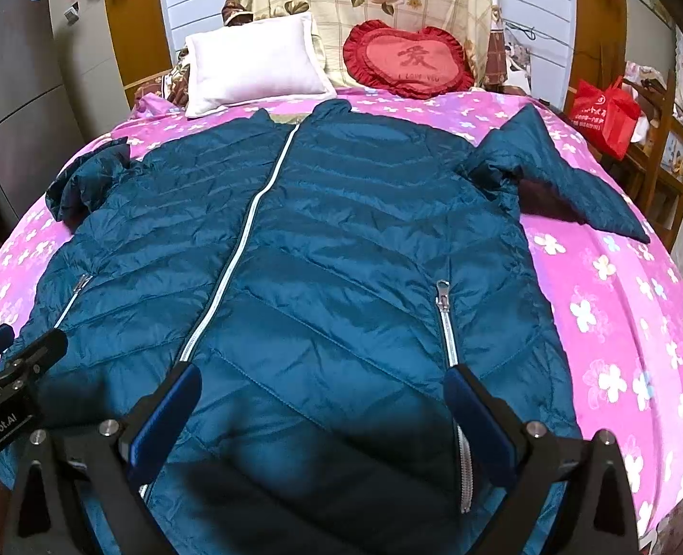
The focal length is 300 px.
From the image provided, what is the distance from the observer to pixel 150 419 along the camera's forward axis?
0.214 ft

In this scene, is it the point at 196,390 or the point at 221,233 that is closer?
the point at 196,390

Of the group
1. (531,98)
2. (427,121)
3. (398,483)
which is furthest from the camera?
(531,98)

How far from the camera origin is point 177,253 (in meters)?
0.240

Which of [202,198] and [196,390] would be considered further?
[202,198]

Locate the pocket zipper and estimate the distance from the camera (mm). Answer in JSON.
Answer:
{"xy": [446, 327], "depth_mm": 198}

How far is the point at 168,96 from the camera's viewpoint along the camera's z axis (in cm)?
75.9

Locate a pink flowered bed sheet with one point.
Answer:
[620,336]

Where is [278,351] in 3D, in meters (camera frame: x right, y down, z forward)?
(-0.039, 0.046, 0.175)

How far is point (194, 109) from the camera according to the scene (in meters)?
0.636

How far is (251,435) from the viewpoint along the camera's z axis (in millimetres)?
140

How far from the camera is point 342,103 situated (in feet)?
1.546

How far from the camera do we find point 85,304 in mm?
199

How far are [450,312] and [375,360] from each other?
0.072m

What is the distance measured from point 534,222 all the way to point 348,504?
0.365 meters

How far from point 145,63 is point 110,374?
58.57 inches

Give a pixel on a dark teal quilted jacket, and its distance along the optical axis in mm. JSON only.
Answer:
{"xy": [333, 250], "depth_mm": 234}

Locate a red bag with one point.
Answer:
(606, 111)

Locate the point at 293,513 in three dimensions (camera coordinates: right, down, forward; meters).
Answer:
(-0.022, 0.120, 0.112)

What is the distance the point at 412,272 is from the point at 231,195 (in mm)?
216

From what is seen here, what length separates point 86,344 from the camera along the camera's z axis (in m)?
0.168
